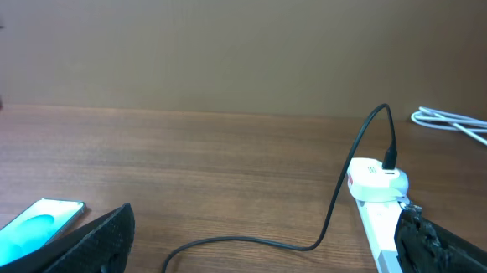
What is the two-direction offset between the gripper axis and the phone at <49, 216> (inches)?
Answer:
Left by 10.4 in / down by 6.6 in
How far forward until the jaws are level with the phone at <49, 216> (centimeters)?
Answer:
17.6 cm
